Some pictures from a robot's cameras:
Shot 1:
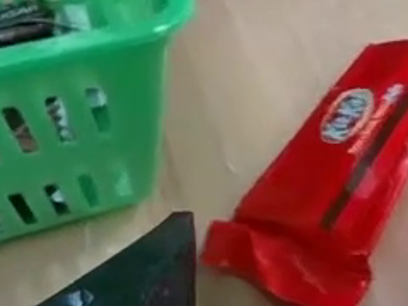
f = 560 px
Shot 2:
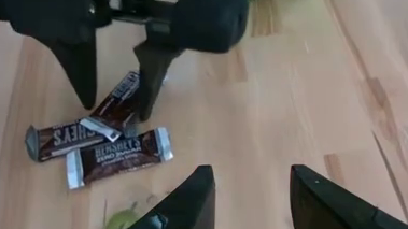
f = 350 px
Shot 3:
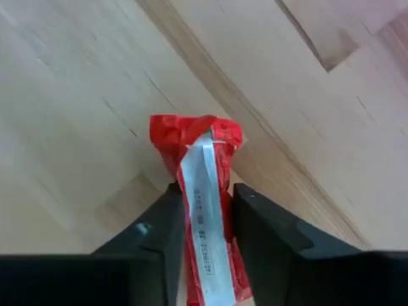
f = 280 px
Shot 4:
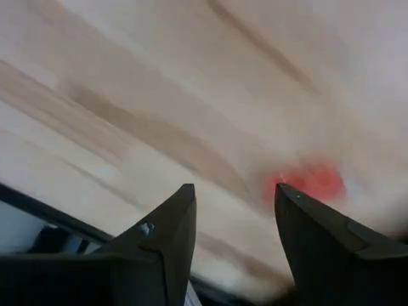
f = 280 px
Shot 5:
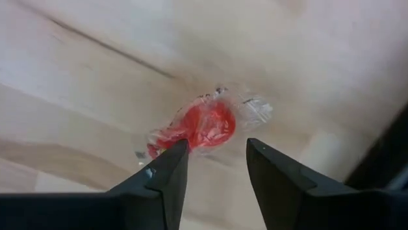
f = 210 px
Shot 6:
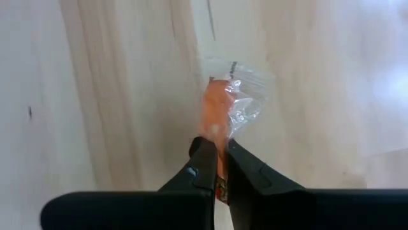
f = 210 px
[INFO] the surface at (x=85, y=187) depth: 11.5 cm.
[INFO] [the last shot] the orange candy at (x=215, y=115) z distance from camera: 10.5 cm.
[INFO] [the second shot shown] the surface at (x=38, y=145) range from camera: 28.2 cm.
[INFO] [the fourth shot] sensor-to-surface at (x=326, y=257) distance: 6.8 cm.
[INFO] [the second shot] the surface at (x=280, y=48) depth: 31.9 cm.
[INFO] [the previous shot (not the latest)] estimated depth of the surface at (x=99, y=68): 10.8 cm.
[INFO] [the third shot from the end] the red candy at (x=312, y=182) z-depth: 16.7 cm.
